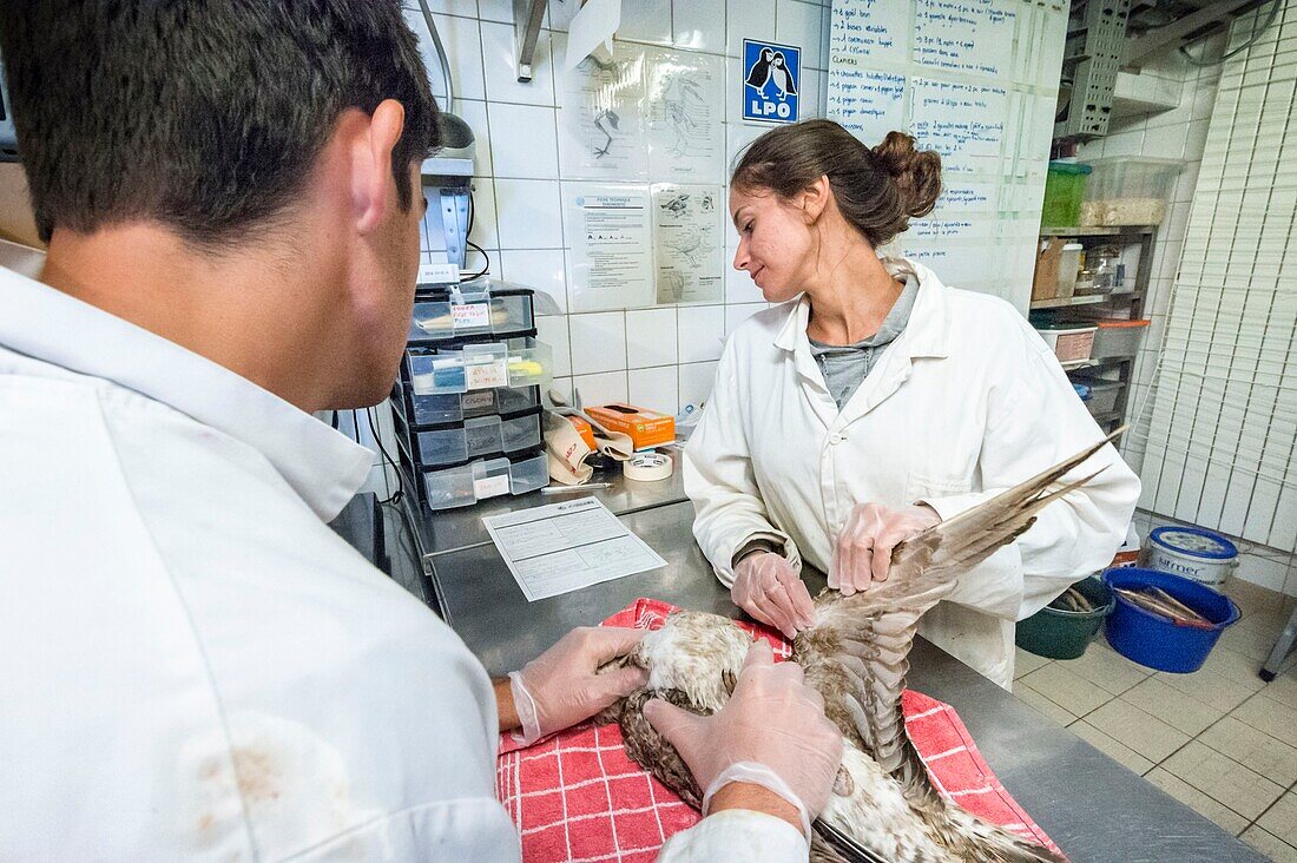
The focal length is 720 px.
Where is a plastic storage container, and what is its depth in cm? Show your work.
Pixel: (465, 403)
Edge pixels: (403, 408), (540, 399)
Span in the image = √((540 − 403)² + (408 − 399)²) = 137 px
Real span ≈ 22.0 cm
Depth = focal length × real span / span in the image = 720 × 22.0 / 137 = 115.6 cm
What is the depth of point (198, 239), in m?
0.497
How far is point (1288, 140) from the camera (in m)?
1.774
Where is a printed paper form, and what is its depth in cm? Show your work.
Pixel: (567, 548)
Edge pixels: (492, 539), (665, 562)
Span in the image = √((665 − 492)² + (562 − 539)²) = 175 px
Real span ≈ 25.6 cm
Depth = focal length × real span / span in the image = 720 × 25.6 / 175 = 105.3 cm
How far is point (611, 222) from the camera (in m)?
1.413
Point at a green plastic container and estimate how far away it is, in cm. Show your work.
Pixel: (1066, 625)
Edge pixels: (1024, 649), (1113, 595)
Span in the image = √((1113 − 1024)² + (649 − 595)²) = 104 px
Real span ≈ 25.1 cm
Depth = focal length × real span / span in the image = 720 × 25.1 / 104 = 173.8 cm
